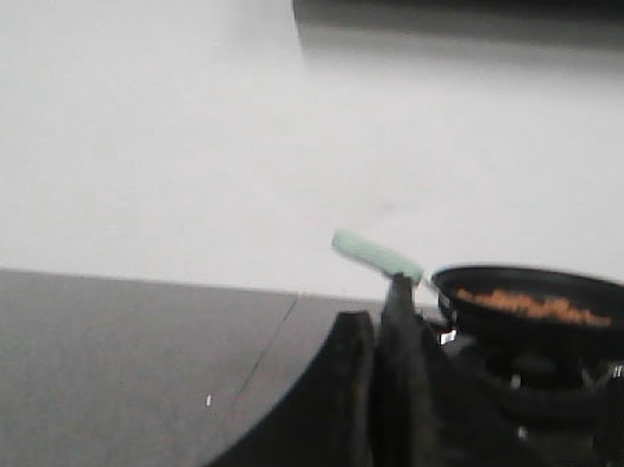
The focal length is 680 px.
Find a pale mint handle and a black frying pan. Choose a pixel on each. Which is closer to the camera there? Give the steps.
Pale mint handle: at (349, 244), depth: about 42.6 cm
Black frying pan: at (598, 296), depth: about 53.0 cm
Compare the depths: 42.6 < 53.0
Closer: pale mint handle
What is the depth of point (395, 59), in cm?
72.3
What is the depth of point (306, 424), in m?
0.082
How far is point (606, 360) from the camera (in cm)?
41.1
